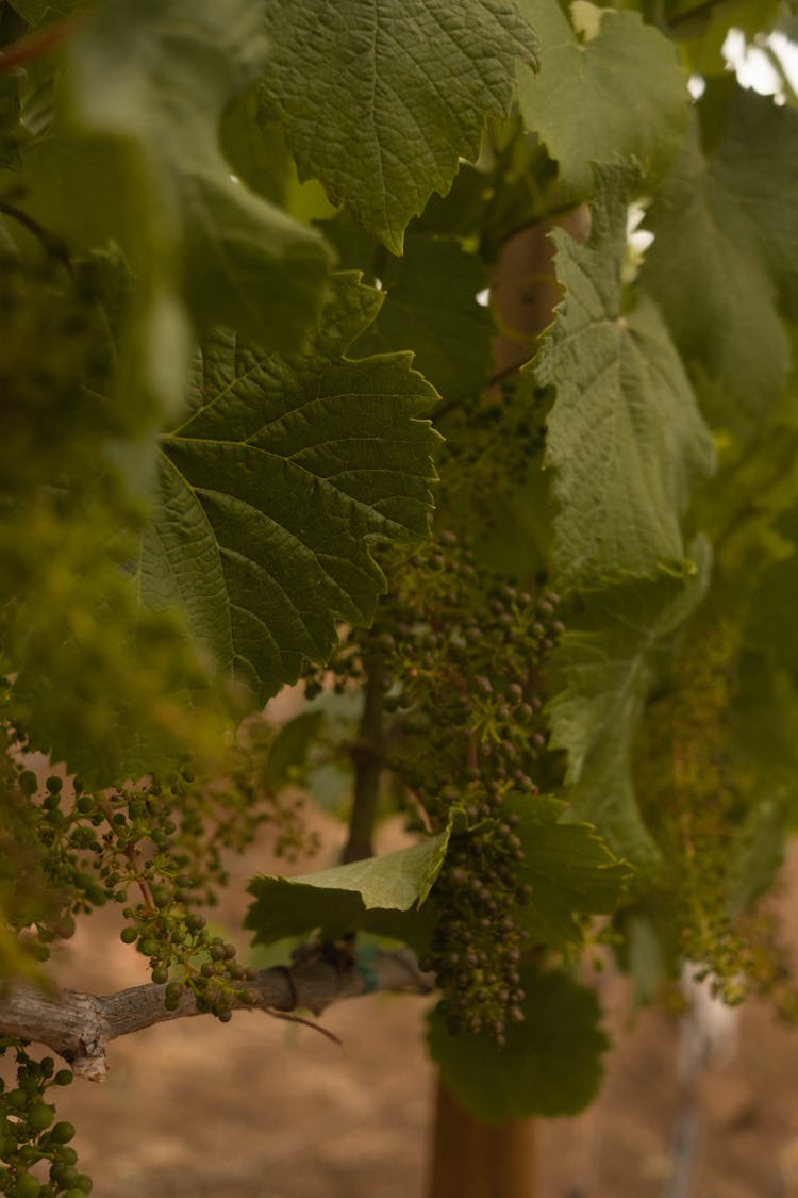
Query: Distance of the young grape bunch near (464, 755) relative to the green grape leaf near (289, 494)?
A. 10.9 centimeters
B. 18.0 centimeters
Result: A. 10.9 centimeters
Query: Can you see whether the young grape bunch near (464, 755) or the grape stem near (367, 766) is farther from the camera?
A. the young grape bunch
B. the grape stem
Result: B. the grape stem
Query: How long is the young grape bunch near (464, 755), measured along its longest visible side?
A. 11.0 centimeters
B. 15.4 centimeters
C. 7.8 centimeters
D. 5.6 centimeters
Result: B. 15.4 centimeters
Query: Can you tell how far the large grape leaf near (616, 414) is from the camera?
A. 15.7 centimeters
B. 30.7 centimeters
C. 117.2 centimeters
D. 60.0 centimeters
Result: D. 60.0 centimeters
